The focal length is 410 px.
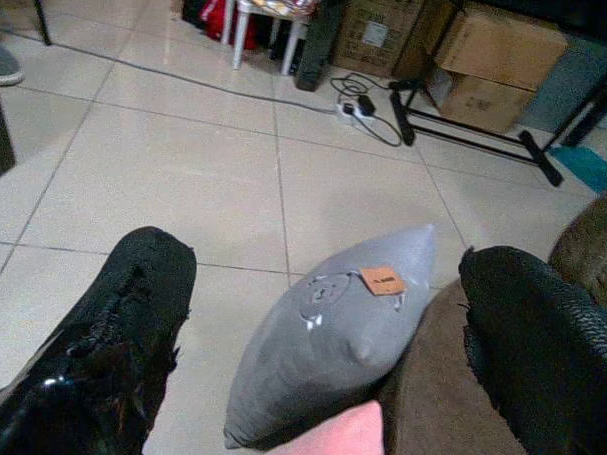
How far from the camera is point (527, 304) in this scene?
3.05 inches

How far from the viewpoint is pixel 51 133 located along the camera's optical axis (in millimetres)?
1038

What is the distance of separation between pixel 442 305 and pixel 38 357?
484 millimetres

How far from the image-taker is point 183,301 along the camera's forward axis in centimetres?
9.2

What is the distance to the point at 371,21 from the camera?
1680 millimetres

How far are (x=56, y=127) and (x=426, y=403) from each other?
1.103 m

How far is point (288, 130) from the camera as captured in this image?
4.403 feet

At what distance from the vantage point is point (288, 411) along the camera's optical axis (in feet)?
1.763

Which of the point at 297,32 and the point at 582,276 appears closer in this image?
the point at 582,276

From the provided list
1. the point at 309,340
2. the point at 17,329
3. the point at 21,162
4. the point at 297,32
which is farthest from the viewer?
the point at 297,32

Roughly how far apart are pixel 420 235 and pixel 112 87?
1.105 m

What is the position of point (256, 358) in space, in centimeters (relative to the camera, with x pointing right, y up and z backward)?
(-6.7, -18.8, -58.3)

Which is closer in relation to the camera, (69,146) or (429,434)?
(429,434)

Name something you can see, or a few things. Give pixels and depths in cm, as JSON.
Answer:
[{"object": "grey pillow", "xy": [329, 328], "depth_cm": 44.6}]

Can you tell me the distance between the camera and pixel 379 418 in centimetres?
40.9

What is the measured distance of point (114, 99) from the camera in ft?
3.956

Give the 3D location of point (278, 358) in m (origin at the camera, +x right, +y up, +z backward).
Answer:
(-0.032, -0.168, -0.523)

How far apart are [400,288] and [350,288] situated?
58 millimetres
